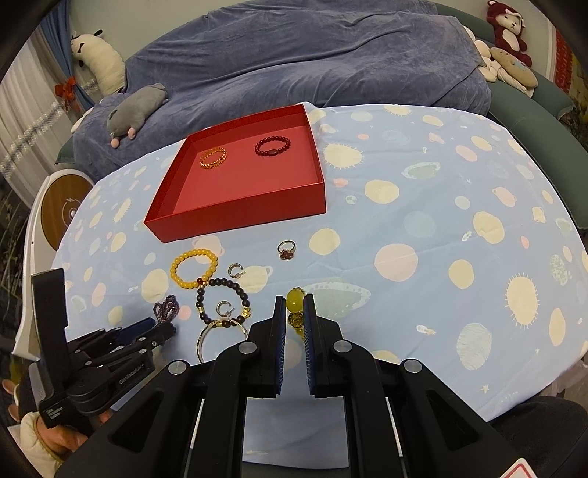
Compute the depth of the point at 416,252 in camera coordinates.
22.4 cm.
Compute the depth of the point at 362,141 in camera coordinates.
34.7 cm.
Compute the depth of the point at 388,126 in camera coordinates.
36.7 cm.
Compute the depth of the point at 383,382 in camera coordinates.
6.5 cm.
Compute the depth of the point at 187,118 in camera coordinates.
80.4 cm.
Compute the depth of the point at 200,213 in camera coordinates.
25.6 cm.
